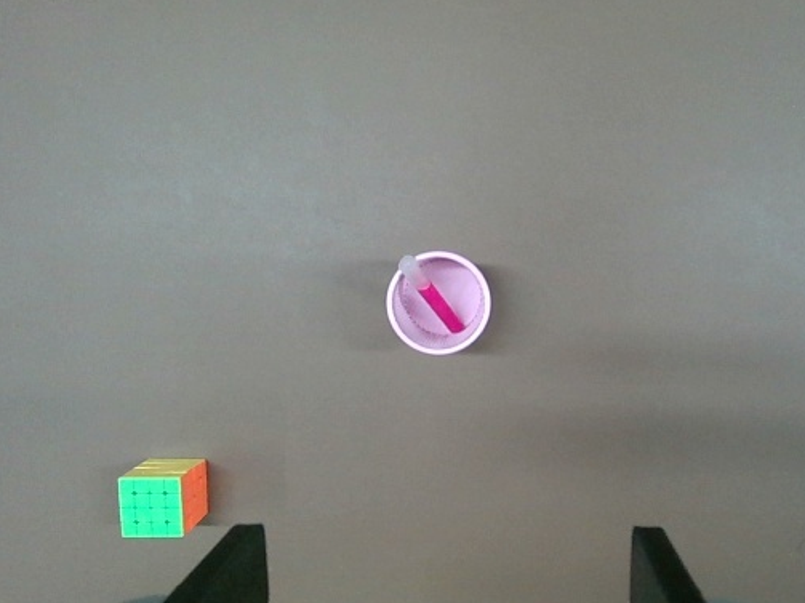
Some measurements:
In the wrist camera view, aligning the jaws with the pink marker at (410, 267) takes a move of 2.2 inches to the left and 3.3 inches up.
Along the gripper's pointing direction, the pink marker at (410, 267) lies ahead of the fingertips by 14.8 inches.
